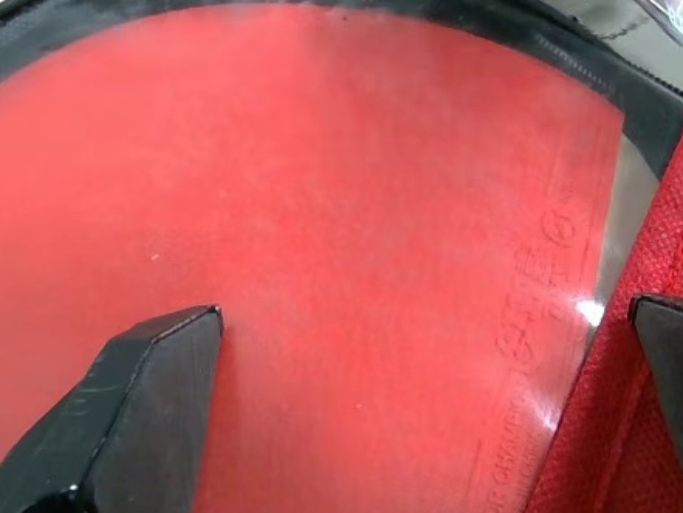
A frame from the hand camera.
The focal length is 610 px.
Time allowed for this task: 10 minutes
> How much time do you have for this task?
10 minutes
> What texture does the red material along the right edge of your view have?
A woven, mesh-like texture
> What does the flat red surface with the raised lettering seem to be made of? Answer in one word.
Rubber
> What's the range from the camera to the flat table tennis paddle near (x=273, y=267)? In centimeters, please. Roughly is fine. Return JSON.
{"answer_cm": 11}
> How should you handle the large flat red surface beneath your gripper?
Keep your hard fingertips from scraping or digging into the smooth red face.
